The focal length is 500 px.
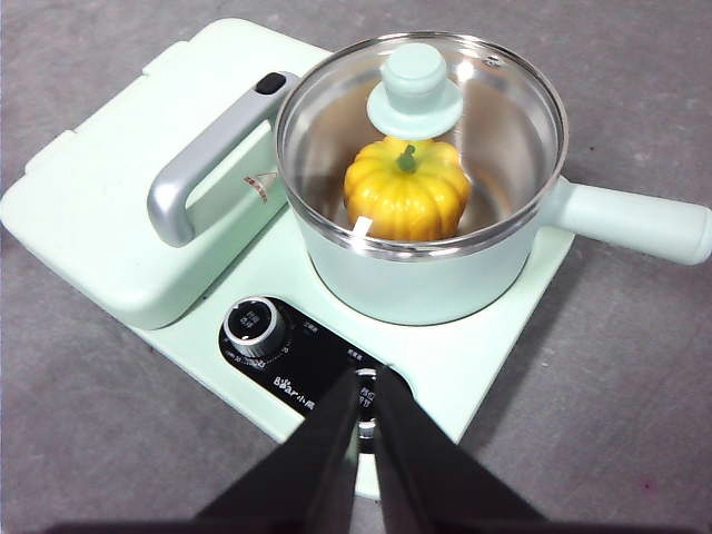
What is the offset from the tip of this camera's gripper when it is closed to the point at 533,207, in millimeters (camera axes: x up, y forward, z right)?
(58, 119, 80)

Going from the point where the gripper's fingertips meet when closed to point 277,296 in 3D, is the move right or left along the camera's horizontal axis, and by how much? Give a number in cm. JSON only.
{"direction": "left", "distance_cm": 5.9}

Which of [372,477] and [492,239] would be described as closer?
[492,239]

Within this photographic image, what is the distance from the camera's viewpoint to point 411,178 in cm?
30.7

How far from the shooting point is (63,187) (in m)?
0.353

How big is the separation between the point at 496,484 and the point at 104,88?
1.988 feet

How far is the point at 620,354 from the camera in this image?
0.346 metres

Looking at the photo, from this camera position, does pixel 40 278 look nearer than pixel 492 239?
No

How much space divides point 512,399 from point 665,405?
0.097 meters

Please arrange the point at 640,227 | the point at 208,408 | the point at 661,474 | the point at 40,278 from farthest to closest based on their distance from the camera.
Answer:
the point at 40,278
the point at 208,408
the point at 661,474
the point at 640,227

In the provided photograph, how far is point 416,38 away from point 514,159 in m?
0.096

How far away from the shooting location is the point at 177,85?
1.318ft

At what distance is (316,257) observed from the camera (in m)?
0.302

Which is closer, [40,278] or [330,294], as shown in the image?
[330,294]

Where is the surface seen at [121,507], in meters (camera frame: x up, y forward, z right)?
(-0.157, 0.326, -0.157)

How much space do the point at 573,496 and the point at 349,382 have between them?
258 mm

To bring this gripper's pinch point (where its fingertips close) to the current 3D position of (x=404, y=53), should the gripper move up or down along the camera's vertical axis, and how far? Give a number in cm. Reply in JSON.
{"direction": "up", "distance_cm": 13.5}

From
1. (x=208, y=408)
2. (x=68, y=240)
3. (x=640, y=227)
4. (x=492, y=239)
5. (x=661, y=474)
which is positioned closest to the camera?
(x=492, y=239)

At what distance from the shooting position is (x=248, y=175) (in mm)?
338

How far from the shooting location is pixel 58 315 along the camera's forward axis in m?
0.405

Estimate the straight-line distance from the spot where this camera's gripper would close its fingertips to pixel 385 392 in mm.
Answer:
17

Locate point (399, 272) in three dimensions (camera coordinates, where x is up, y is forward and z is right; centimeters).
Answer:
(-0.3, 25.1, 1.8)

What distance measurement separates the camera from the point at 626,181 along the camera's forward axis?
0.419 meters

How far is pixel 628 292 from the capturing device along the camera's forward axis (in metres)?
0.369

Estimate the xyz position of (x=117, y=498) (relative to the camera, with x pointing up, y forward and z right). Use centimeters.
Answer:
(-15.3, 32.9, -16.1)

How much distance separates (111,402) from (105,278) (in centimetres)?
10.6

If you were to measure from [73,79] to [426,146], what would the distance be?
17.94 inches
